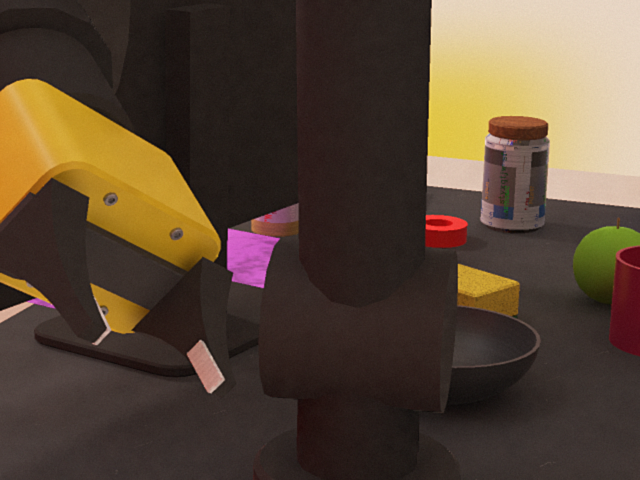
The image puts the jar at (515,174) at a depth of 1621 millimeters.
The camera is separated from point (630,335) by 1275 millimeters.
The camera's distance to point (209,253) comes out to 545 millimeters.
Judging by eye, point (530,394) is 1181 millimeters from the camera.
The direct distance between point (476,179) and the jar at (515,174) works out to 4107 millimeters.
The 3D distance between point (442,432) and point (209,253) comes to 589 millimeters.
